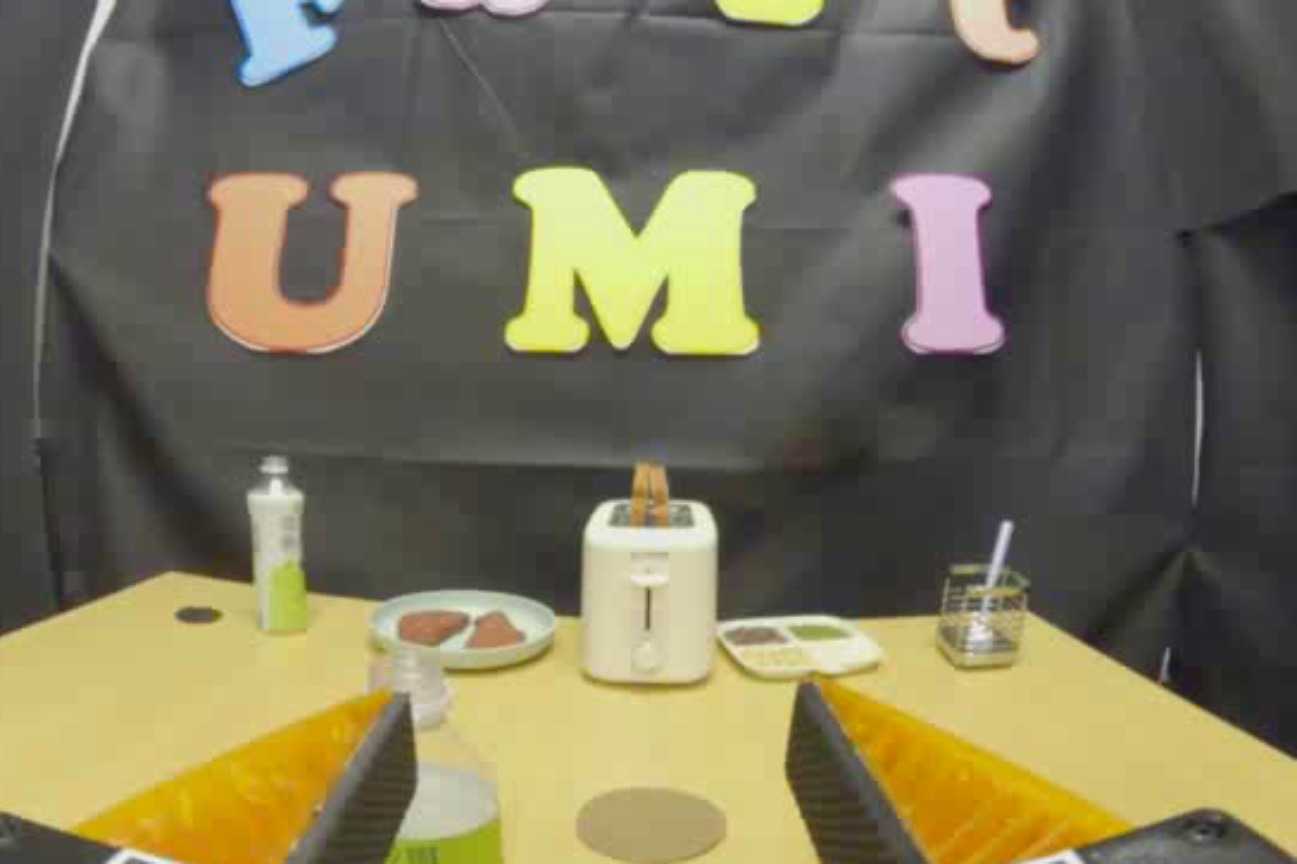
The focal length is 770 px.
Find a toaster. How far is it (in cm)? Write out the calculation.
Location: (650, 593)
Edge pixels: (584, 591), (715, 591)
Size in the image = 715 − 584 = 131 px
Actual size ≈ 11.5 cm
Depth = focal length × actual size ÷ size in the image = 770 × 11.5 ÷ 131 = 67.6 cm
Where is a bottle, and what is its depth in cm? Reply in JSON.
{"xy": [441, 858], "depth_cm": 20.1}
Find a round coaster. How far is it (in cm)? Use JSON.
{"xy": [650, 824], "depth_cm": 39.8}
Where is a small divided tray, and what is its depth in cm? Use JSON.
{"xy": [805, 646], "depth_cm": 70.4}
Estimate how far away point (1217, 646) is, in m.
0.814
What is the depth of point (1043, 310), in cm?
95.8
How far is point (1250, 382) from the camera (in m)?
0.820
